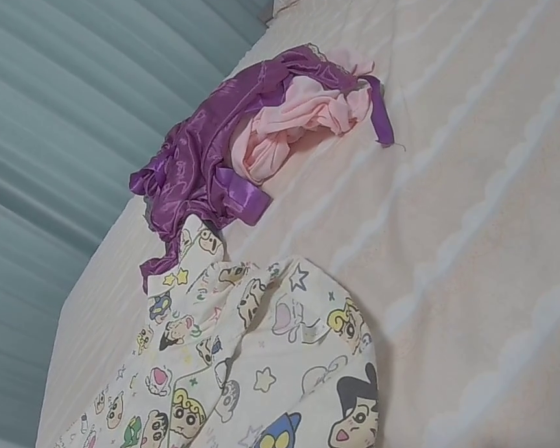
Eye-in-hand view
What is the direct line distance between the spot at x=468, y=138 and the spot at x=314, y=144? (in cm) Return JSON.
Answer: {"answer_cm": 20.7}
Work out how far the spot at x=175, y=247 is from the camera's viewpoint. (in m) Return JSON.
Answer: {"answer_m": 0.499}
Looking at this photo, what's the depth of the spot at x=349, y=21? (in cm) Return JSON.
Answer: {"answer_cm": 63.5}
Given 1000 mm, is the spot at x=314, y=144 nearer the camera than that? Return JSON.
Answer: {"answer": true}
